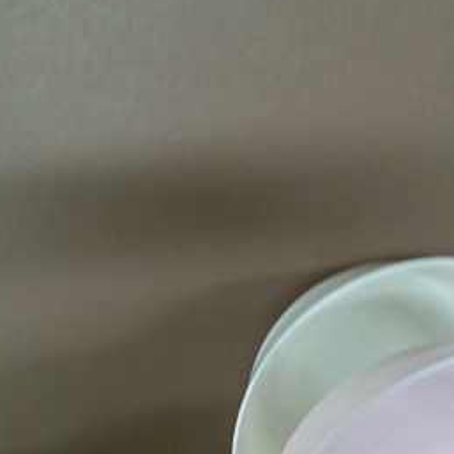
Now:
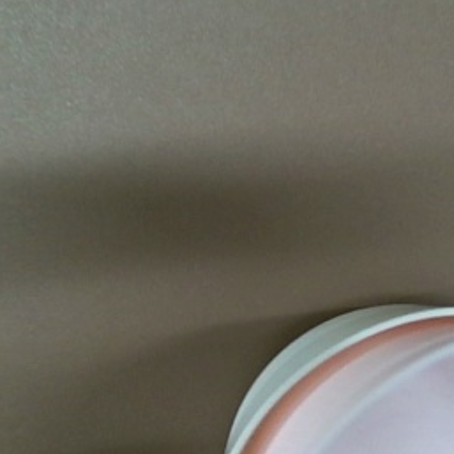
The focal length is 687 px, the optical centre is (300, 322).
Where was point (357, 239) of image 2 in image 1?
[364, 206]
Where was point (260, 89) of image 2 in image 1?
[280, 75]
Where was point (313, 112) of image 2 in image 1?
[326, 95]
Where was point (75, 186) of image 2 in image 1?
[123, 159]
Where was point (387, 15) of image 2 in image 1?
[389, 10]
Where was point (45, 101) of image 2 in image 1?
[98, 86]
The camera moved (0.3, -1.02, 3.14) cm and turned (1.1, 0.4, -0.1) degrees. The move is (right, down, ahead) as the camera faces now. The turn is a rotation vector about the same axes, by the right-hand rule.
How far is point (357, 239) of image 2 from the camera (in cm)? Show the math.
Same point in image 1: (364, 206)
Lens distortion: small
Without the rotation = (364, 206) rotated by (-1.1, -0.4, 0.1) degrees = (359, 220)
Parallax in y = 220 − 239 = -19 px
Pixels from centre = 220 − 322 = -102 px
Depth = (focal length × move down − pixels from centre × move ahead) / parallax = (687 × (-1.02) − (-102) × 3.14) / (-19) = (-700.74 − (-320.28)) / (-19) = -380.46 / (-19) = 20.0 cm
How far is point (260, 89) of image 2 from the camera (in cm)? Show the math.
Same point in image 1: (280, 75)
Lens distortion: small
Without the rotation = (280, 75) rotated by (-1.1, -0.4, 0.1) degrees = (276, 90)
Parallax in x = 276 − 260 = 16 px
Pixels from centre = 276 − 300 = -24 px
Depth = (focal length × move right − pixels from centre × move ahead) / parallax = (687 × 0.3 − (-24) × 3.14) / 16 = (206.1 − (-75.36)) / 16 = 281.46 / 16 = 17.6 cm
